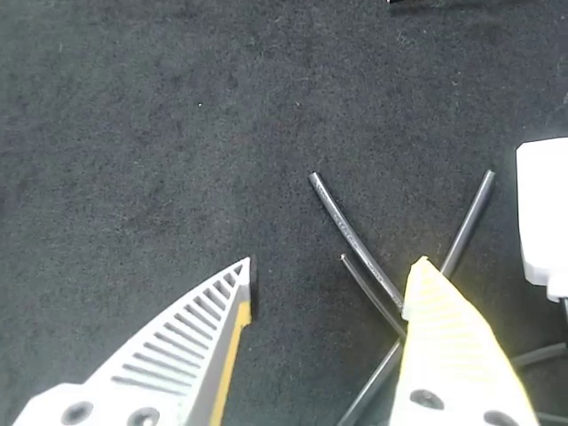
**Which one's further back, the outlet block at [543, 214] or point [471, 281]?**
point [471, 281]

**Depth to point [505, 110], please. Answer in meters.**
0.177 meters

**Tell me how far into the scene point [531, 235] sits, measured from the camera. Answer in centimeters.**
13.9 centimeters

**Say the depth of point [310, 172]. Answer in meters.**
0.176 meters

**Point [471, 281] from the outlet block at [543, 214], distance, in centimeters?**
3.8 centimeters

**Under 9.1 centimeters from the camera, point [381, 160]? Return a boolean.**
false

